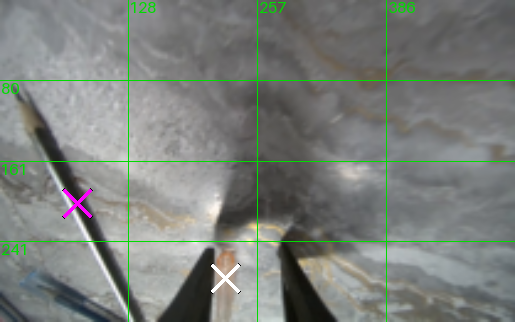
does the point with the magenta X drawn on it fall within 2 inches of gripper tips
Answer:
No
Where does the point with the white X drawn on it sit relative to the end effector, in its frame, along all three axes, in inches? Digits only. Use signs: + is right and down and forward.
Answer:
[-0.6, +0.9, +0.2]
